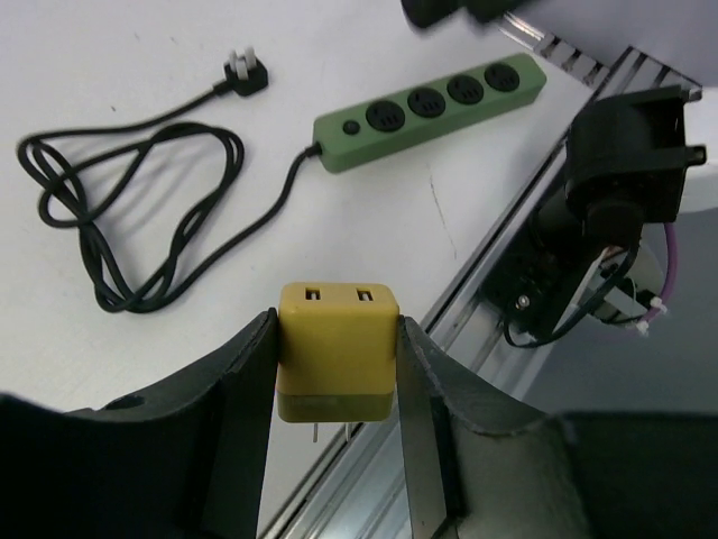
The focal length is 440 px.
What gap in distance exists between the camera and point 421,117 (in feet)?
1.35

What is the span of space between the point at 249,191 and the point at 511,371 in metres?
0.27

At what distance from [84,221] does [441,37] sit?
41.3cm

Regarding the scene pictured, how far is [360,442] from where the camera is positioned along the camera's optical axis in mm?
325

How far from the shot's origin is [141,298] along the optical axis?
321mm

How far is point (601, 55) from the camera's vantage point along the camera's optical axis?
1.768ft

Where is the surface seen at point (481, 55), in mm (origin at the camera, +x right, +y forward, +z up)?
(140, 492, 245)

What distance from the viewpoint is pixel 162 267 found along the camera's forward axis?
333 mm

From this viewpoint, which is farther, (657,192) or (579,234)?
(579,234)

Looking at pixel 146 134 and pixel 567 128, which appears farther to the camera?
pixel 567 128

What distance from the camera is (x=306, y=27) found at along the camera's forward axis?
1.562ft

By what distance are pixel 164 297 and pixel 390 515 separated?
22.9cm

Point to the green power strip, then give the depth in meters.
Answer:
[426, 110], 0.413 meters

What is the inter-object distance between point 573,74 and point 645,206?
0.32 meters

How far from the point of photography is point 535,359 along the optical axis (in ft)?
1.20

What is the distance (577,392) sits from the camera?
35.7cm

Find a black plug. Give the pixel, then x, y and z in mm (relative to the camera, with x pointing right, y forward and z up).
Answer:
(244, 74), at (-108, 417, 189)

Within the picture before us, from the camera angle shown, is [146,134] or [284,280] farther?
[146,134]

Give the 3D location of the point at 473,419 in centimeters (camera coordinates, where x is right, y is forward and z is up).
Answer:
(1.7, 6.5, -2.2)

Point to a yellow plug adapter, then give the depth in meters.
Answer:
(337, 350), 0.143 meters
